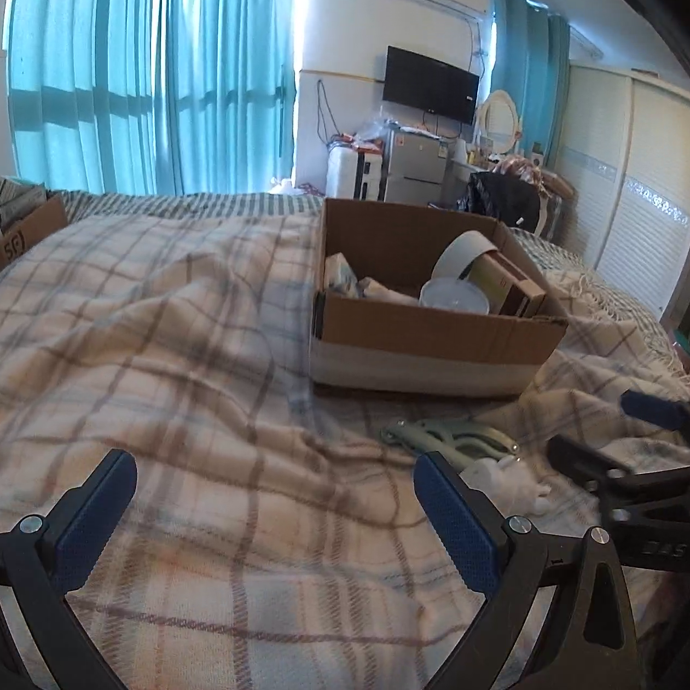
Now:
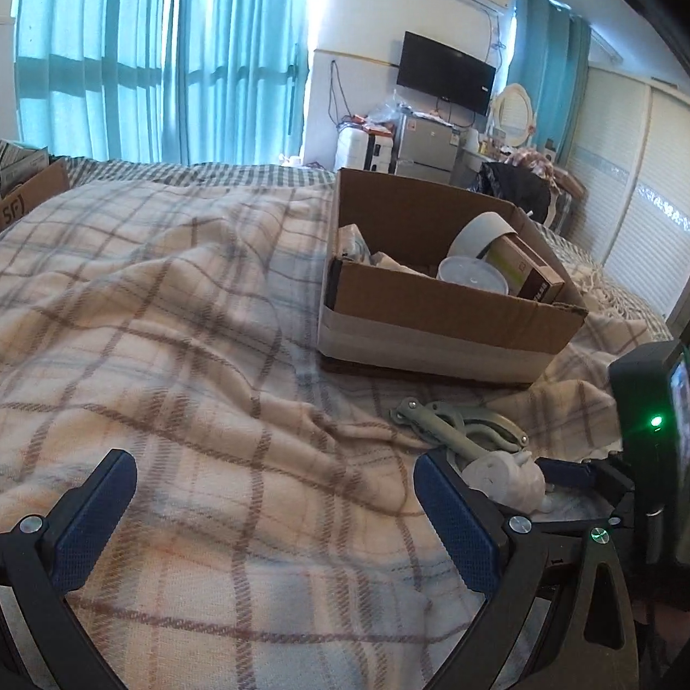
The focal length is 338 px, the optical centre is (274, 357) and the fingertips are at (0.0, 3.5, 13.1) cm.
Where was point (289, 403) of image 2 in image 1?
[283, 428]
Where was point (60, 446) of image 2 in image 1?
[74, 474]
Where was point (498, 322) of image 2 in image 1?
[479, 340]
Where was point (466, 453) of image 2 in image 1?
[457, 464]
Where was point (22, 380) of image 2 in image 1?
[35, 415]
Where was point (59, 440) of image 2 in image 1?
[73, 469]
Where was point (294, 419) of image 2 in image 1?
[287, 443]
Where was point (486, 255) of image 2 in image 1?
[469, 275]
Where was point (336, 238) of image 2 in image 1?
[321, 269]
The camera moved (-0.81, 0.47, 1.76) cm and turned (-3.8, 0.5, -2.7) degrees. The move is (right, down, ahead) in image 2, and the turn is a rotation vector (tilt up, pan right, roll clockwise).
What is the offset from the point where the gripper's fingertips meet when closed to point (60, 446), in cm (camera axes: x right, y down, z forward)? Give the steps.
Match in image 1: (74, 474)
Lens distortion: too large to triangulate
Depth ≈ 12.0 cm
Right of the camera ≈ -9.2 cm
Down from the camera ≈ 3.8 cm
Offset = (right, down, depth) - fingertips = (-9.2, 3.8, 12.0) - (0.0, 3.5, 13.1) = (-9.2, 0.3, -1.1) cm
Between the fingers? no
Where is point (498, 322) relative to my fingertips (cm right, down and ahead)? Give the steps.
Match in image 1: (479, 340)
Lens distortion: too large to triangulate
Depth ≈ 19.9 cm
Right of the camera ≈ 15.8 cm
Down from the camera ≈ -2.5 cm
Offset = (right, down, depth) - fingertips = (15.8, -2.5, 19.9) - (0.0, 3.5, 13.1) = (15.8, -6.0, 6.8) cm
Between the fingers? no
